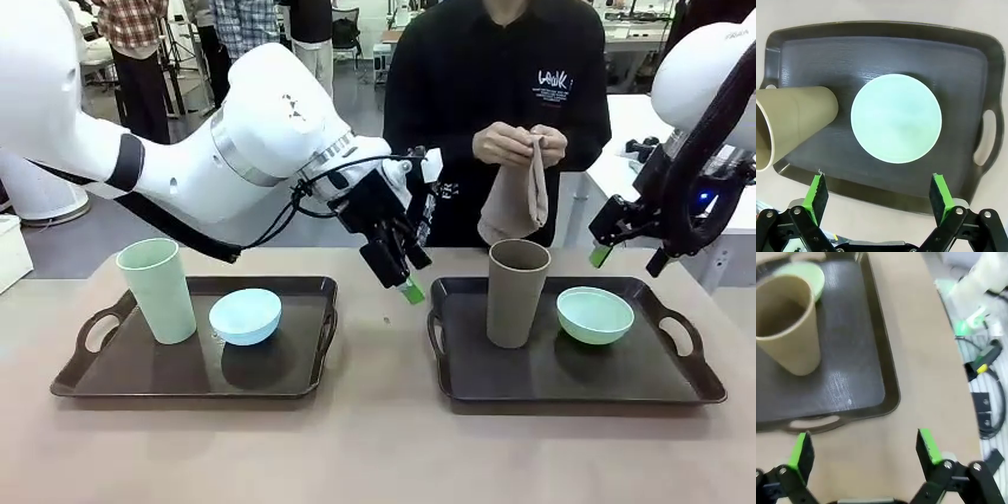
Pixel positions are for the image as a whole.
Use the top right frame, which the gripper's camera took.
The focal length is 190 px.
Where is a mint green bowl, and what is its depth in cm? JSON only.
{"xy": [895, 118], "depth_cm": 27.7}
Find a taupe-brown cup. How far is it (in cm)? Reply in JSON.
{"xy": [774, 126], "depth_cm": 15.7}
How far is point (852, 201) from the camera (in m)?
0.362
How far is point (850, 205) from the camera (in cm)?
36.7
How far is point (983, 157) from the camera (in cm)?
25.5
